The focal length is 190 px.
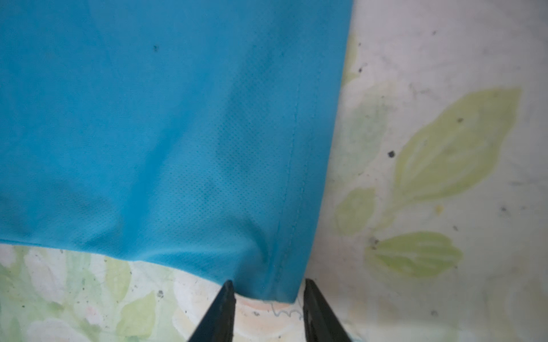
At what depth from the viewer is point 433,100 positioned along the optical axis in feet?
0.253

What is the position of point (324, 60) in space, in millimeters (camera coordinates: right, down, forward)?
(24, -49, 82)

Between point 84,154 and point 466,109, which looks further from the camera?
point 84,154

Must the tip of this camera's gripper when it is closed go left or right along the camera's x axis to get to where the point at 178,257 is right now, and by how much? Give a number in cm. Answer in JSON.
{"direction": "left", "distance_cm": 5.2}

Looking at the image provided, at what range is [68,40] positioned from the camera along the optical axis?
0.099m

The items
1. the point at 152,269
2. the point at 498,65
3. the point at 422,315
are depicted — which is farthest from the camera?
the point at 152,269

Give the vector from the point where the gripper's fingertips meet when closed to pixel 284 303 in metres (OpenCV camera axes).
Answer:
(0.009, 0.012, 0.011)

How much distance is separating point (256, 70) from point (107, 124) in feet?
0.279

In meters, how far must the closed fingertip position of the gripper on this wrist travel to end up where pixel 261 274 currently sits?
0.011

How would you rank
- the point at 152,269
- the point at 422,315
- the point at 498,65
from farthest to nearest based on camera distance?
the point at 152,269 → the point at 422,315 → the point at 498,65

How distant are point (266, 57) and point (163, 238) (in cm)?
10.3

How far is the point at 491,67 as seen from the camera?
0.072 metres

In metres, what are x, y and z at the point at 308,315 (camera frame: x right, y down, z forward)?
(0.017, 0.053, 0.080)

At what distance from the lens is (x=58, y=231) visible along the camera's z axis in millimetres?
127

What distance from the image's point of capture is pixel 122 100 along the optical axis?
0.325ft

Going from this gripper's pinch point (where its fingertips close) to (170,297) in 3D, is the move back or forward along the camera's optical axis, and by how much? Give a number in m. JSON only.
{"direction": "forward", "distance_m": 0.032}

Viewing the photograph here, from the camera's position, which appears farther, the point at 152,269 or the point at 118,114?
the point at 152,269

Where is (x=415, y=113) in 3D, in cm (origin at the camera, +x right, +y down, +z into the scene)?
(6.1, -2.6, 7.9)

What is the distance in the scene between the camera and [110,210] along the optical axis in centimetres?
11.6

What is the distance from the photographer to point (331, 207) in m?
0.093

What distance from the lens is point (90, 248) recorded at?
0.411ft

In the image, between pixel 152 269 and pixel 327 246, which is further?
pixel 152 269

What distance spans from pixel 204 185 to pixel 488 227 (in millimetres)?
128

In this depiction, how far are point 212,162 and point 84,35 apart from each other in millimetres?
89

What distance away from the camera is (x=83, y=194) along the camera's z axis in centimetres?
11.6

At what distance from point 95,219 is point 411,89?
7.06 inches

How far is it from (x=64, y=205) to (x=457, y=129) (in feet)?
0.698
